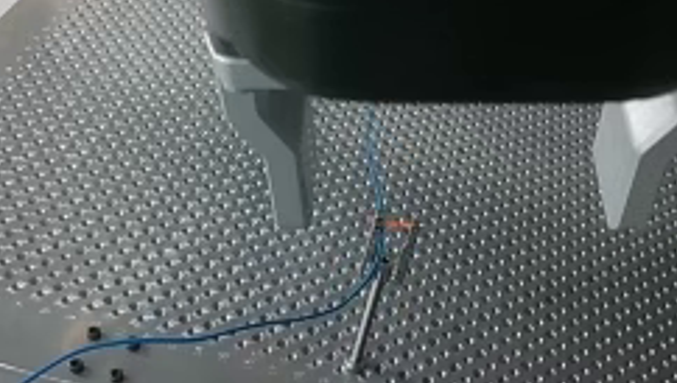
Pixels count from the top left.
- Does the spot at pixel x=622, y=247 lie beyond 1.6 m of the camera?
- no
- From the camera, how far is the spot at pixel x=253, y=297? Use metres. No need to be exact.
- about 0.71 m
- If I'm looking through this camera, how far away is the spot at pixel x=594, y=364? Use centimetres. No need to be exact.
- about 71 cm
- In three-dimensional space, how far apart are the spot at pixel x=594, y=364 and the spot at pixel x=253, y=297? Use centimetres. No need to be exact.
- about 29 cm
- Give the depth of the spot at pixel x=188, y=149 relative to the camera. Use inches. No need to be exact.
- about 33 in
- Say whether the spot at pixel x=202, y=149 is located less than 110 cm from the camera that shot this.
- yes
